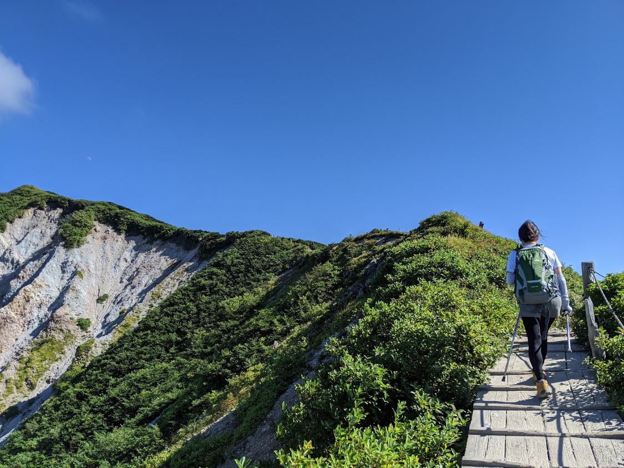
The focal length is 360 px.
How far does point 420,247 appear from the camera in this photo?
13.0 meters

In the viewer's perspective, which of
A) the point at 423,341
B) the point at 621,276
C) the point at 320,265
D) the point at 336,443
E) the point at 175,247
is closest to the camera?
the point at 336,443

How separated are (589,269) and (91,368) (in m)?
29.6

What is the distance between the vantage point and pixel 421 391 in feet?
14.8

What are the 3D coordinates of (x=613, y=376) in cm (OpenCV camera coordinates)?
(350, 165, 413)

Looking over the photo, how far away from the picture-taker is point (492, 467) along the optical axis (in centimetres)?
339

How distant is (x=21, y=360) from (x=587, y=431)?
1515 inches

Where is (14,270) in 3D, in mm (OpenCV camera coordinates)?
(-33663, 4149, 40312)

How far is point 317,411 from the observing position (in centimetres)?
478

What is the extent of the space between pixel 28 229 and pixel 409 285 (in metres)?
50.2

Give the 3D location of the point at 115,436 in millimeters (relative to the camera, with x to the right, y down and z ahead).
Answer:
(-8493, 8745, 15406)

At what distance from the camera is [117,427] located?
18219mm

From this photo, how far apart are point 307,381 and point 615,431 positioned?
11.6 feet

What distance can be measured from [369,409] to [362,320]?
222cm

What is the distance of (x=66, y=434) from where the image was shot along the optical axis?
62.2ft

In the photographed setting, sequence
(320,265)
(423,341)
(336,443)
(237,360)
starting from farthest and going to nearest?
(320,265) > (237,360) > (423,341) > (336,443)

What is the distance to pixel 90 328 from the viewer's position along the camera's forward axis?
3303 centimetres

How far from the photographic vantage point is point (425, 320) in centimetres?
569

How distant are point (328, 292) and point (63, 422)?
17.1 meters

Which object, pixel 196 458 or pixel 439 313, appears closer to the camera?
pixel 439 313

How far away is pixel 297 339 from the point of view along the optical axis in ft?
49.3

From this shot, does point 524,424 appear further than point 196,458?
No

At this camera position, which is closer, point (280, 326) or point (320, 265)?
point (280, 326)
